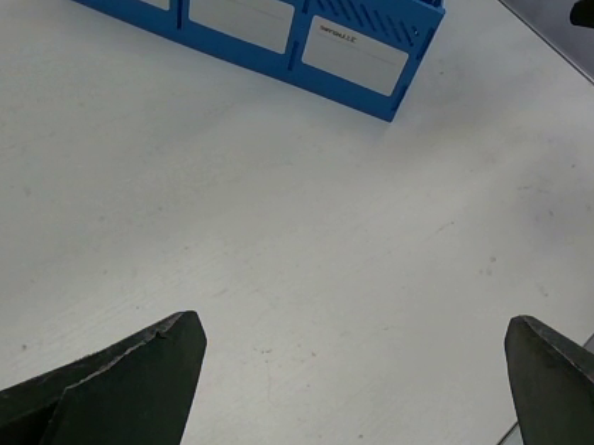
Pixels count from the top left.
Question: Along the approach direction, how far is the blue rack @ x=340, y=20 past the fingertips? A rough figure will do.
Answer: 14 inches

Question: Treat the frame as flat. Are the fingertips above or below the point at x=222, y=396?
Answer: above

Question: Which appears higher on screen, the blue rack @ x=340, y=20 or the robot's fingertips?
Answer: the blue rack @ x=340, y=20

